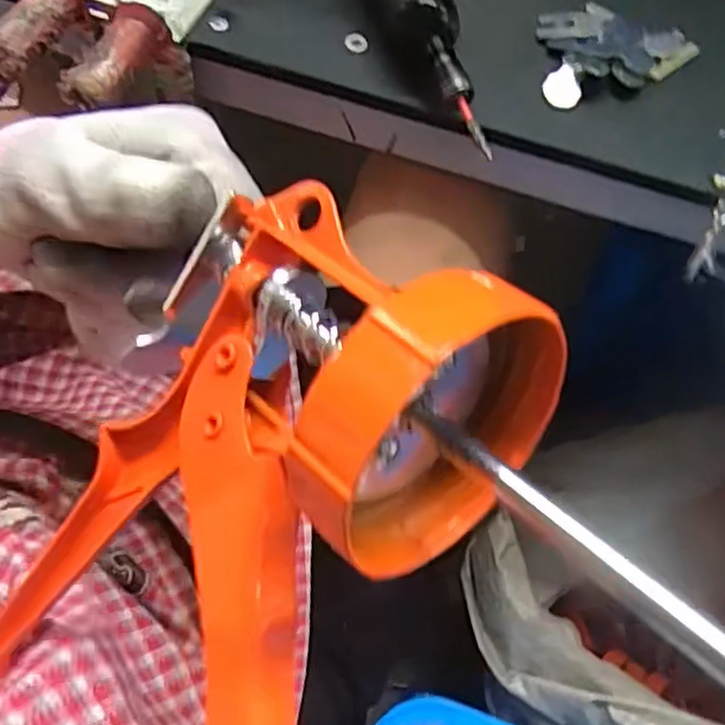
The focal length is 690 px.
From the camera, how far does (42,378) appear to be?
424 mm

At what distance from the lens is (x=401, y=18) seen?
39.5cm

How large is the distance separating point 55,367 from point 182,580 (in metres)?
0.163

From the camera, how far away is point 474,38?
411mm

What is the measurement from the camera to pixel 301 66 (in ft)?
1.381

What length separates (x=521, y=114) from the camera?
0.395 m

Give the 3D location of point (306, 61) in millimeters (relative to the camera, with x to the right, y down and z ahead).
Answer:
(-27, -174, 421)

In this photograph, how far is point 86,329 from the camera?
23.3cm

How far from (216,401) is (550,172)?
297mm

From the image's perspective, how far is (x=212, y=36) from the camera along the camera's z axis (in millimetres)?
432

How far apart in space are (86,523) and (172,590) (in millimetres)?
132

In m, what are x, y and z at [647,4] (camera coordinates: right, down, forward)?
(0.175, -0.214, 0.407)

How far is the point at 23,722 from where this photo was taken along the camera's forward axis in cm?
19.2

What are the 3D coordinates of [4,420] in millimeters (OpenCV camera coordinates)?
(-159, 28, 343)

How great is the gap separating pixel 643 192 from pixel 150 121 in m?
0.283

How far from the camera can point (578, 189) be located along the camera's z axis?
0.404 meters
